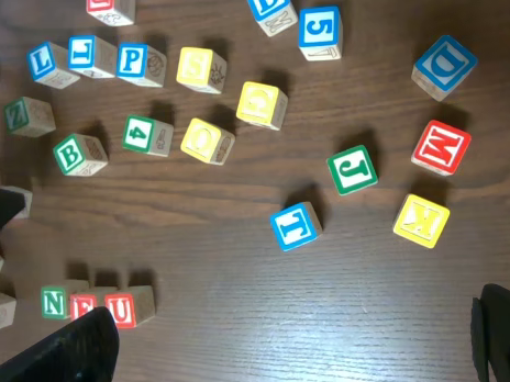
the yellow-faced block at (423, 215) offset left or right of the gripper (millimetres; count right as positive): 97
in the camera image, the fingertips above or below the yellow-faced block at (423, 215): below
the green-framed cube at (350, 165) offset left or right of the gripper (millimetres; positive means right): 47
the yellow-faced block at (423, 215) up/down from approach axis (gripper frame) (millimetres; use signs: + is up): -45
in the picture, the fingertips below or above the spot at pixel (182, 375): above
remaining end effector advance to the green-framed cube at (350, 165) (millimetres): 178
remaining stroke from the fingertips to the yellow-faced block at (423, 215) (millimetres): 151
